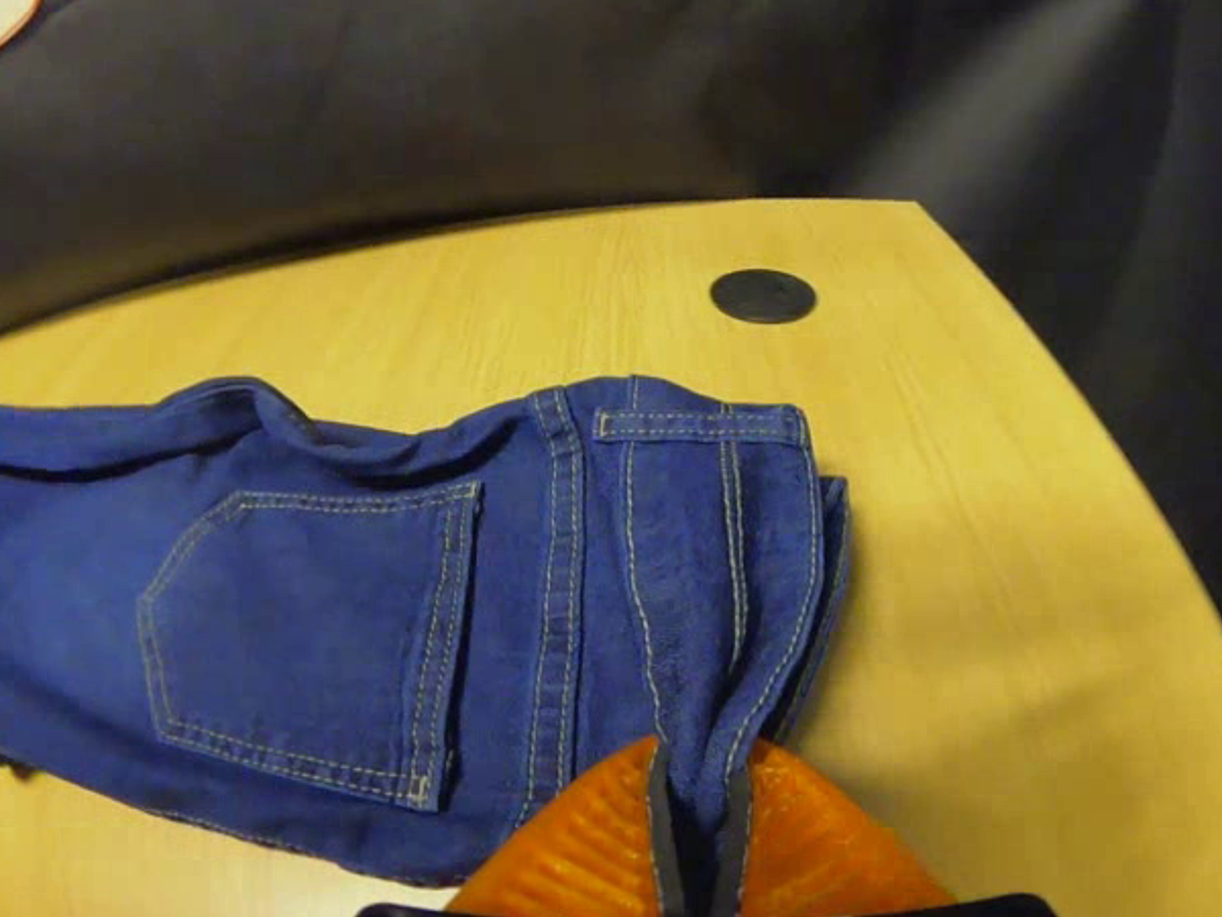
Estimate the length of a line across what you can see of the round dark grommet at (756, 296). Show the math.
Physical span ≈ 5.6 cm
Edge pixels: (711, 296), (815, 296)
Span in the image = 815 - 711 = 104 px
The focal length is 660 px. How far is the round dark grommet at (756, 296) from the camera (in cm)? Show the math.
Depth = focal length · physical span / span in the image = 660 · 5.6 / 104 = 35.5 cm
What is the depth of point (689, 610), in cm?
16.4
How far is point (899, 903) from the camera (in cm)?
7.4
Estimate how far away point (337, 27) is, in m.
0.247
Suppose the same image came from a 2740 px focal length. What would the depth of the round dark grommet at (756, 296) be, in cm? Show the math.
Depth = focal length · physical span / span in the image = 2740 · 5.6 / 104 = 147.5 cm
